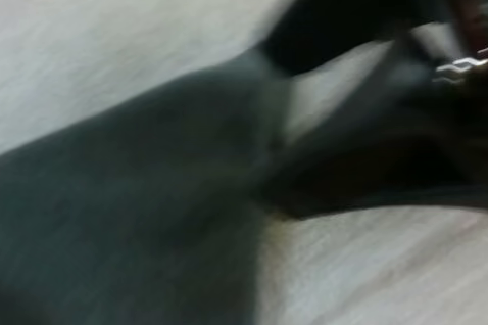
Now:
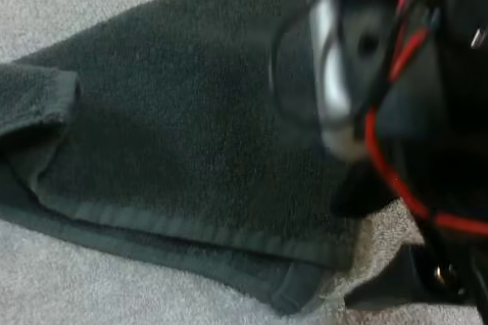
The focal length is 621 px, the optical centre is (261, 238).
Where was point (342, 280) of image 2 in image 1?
out of view
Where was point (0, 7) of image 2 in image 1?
out of view
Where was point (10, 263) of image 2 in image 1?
out of view
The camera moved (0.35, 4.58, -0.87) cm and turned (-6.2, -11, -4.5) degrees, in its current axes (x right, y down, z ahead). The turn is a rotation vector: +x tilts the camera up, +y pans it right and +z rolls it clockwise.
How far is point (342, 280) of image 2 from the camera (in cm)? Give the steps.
In image 1: out of view, so can't triangulate
Depth by eye ≈ 33.1 cm
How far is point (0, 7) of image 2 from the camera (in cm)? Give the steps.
In image 1: out of view, so can't triangulate
Depth by eye ≈ 34.9 cm
